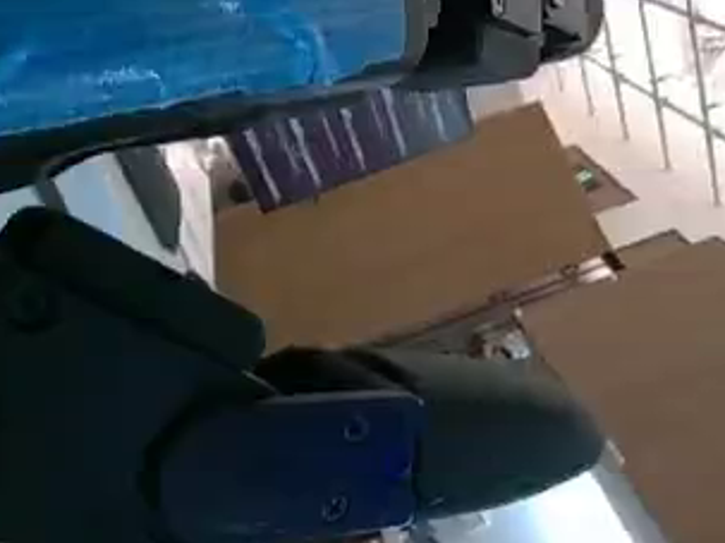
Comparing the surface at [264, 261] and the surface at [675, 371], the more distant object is the surface at [264, 261].
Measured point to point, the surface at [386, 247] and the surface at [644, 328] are 1.0 metres apart.
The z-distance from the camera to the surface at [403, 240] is 3.4 metres.
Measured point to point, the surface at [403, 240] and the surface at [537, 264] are 0.5 metres apart.
